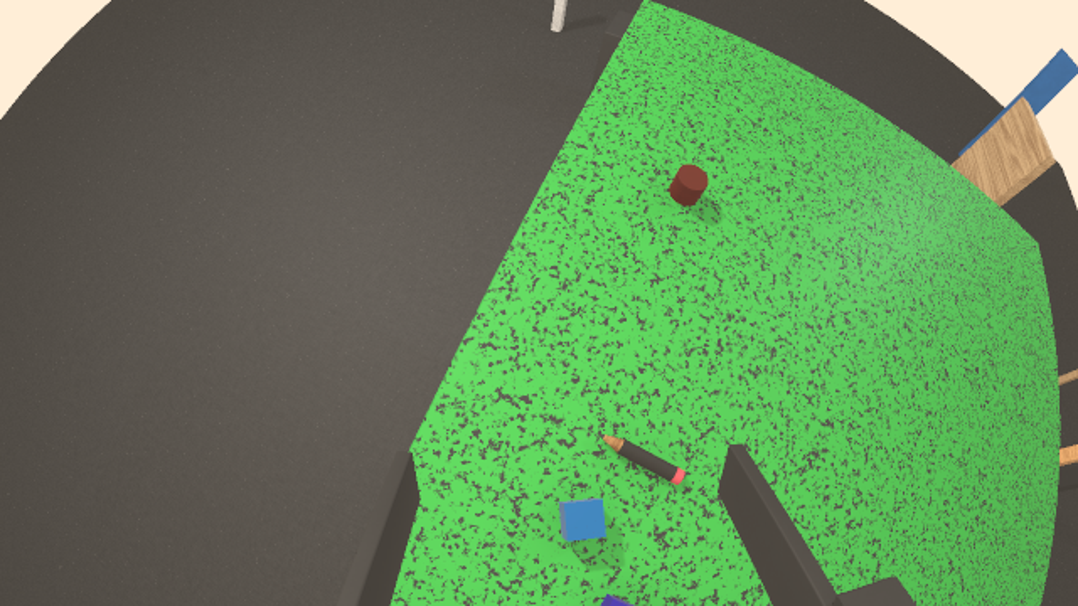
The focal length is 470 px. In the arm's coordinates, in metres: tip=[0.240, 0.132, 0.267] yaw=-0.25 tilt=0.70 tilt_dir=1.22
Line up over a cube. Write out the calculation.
Cube: at (581, 519)
Going straight down, the gripper lands at: (515, 482)
Gap right in the picture ≈ 0.056 m
Gap up in the picture ≈ -0.033 m
Picture right, in the arm's axes = (cos(yaw), sin(yaw)) = (cos(-0.25), sin(-0.25)) = (0.969, -0.247)
Picture up, in the arm's axes = (-sin(yaw), cos(yaw)) = (0.247, 0.969)
Move = gap right × picture right + gap up × picture up = 0.056 × (0.969, -0.247) + (-0.033) × (0.247, 0.969) = (0.046, -0.046) m
New position = tip + move = (0.240, 0.132) + (0.046, -0.046) = (0.286, 0.086) m
Distance to move = √(0.046² + (-0.046)²) = 0.065 m
Lined up to begin with (within 0.02 m)? 0.065 ≥ 0.02, so no
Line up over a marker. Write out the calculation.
Marker: at (645, 458)
Going straight down, the gripper lands at: (515, 482)
Gap right in the picture ≈ 0.123 m
Gap up in the picture ≈ 0.020 m
Picture right, in the arm's axes = (cos(yaw), sin(yaw)) = (cos(-0.25), sin(-0.25)) = (0.969, -0.247)
Picture up, in the arm's axes = (-sin(yaw), cos(yaw)) = (0.247, 0.969)
Move = gap right × picture right + gap up × picture up = 0.123 × (0.969, -0.247) + 0.020 × (0.247, 0.969) = (0.124, -0.011) m
New position = tip + move = (0.240, 0.132) + (0.124, -0.011) = (0.364, 0.121) m
Distance to move = √(0.124² + (-0.011)²) = 0.124 m
Lined up to begin with (within 0.02 m)? 0.124 ≥ 0.02, so no
